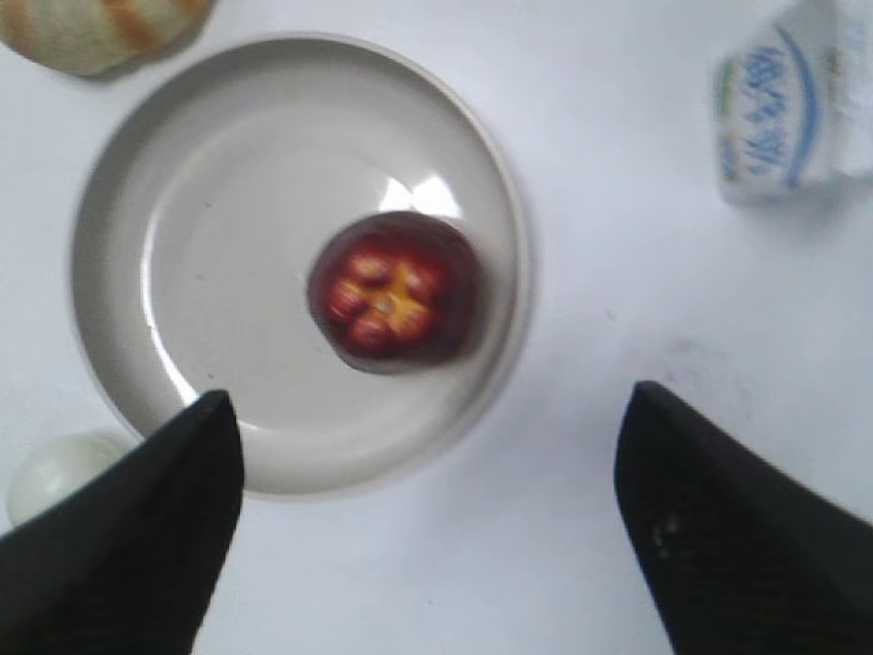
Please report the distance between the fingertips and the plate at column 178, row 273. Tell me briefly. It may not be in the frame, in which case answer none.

Approximately 9.3 inches.

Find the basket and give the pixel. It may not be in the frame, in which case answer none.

none

